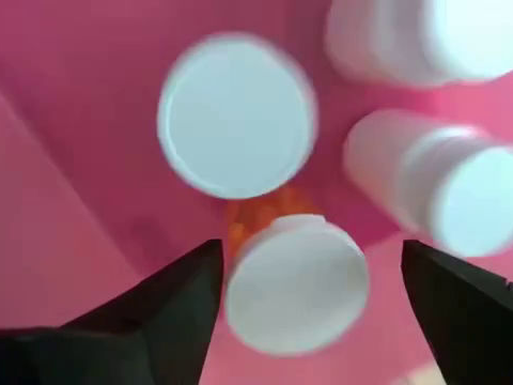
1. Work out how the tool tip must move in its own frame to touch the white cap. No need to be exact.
1 centimetre to the left, 0 centimetres down, 1 centimetre back
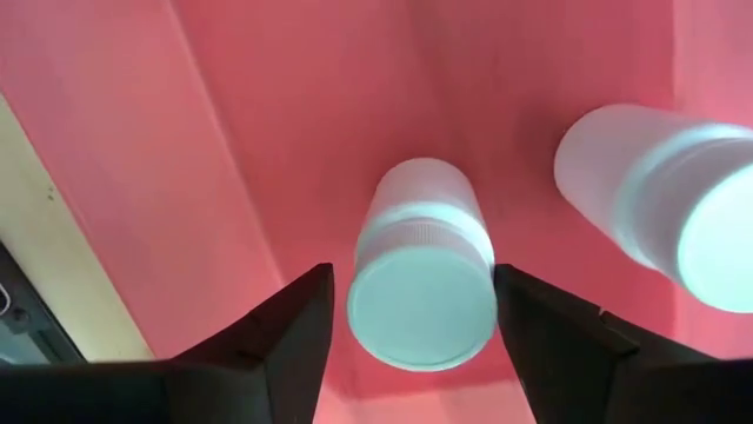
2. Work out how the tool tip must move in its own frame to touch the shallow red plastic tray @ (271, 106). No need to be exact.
5 centimetres to the left, 4 centimetres up, 6 centimetres forward
